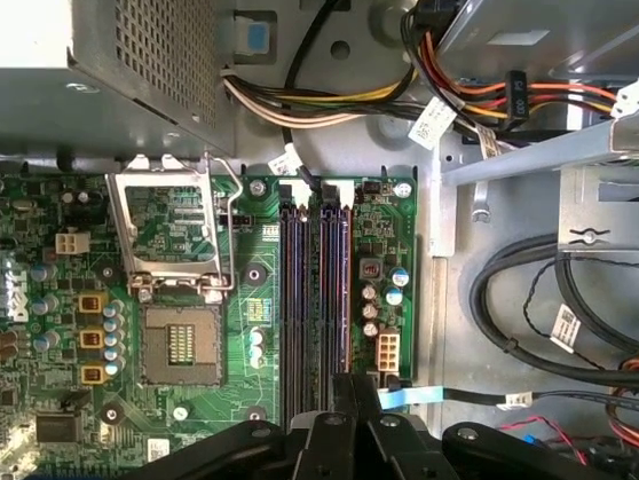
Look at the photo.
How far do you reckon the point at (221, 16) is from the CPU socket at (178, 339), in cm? The distance is about 15.5 cm.
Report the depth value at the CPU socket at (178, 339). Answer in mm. It's about 230 mm away.
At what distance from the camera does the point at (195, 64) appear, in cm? Maybe 16.2 cm.
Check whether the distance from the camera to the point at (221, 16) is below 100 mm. No.
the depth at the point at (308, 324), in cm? About 22.4 cm.
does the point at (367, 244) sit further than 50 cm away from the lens No.
